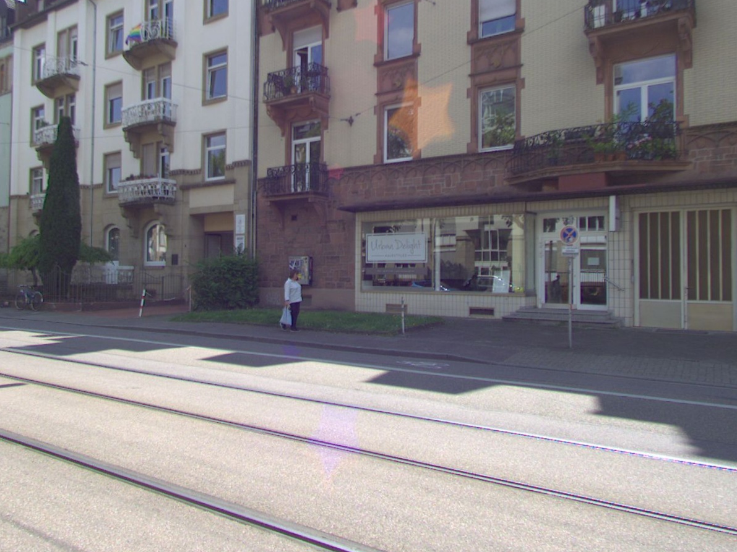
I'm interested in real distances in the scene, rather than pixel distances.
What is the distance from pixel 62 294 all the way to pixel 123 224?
6686mm

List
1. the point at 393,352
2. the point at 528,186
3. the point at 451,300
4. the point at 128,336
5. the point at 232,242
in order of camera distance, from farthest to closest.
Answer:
the point at 232,242 → the point at 451,300 → the point at 528,186 → the point at 128,336 → the point at 393,352

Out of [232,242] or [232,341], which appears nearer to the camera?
[232,341]

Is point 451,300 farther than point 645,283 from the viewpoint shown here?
Yes

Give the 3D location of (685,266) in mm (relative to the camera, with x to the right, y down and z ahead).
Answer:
(8105, -272, 16797)

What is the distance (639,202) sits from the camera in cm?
1712

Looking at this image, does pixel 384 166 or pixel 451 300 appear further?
pixel 384 166

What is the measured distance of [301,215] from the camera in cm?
2319

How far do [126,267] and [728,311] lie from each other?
955 inches

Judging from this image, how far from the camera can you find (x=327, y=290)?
886 inches

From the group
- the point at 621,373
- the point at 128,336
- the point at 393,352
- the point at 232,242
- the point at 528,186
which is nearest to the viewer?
the point at 621,373

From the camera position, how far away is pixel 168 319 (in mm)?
19829

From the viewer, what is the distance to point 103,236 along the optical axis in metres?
30.2

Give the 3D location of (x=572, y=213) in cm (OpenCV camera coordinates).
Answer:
(587, -179, 1865)

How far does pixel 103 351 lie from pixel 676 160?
1482 cm

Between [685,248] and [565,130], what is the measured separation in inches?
173

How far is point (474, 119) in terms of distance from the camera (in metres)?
19.6

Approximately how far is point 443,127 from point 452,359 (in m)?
9.95

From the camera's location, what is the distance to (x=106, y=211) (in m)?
30.0

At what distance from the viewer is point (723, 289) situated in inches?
645

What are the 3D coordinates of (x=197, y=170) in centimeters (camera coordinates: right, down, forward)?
(-751, -448, 2640)

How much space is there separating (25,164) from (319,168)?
21912 mm

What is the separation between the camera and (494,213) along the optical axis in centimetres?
1919
